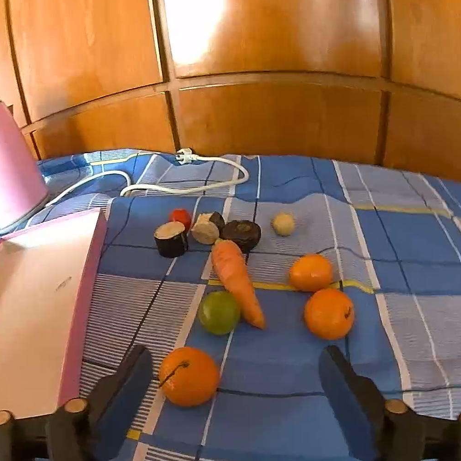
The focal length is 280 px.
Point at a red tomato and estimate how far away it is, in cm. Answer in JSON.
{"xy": [180, 215], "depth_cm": 32.6}
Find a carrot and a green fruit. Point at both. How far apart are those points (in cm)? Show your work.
Carrot: pixel (229, 264), depth ≈ 24.6 cm
Green fruit: pixel (219, 312), depth ≈ 20.8 cm
Gap across the image ≈ 3.7 cm
Depth gap = 24.6 - 20.8 = 3.8 cm
Total distance = √(gap across the image² + depth gap²) = √(3.7² + 3.8²) = 5.3 cm
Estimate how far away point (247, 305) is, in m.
0.221
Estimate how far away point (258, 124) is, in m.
0.453
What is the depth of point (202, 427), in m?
0.160
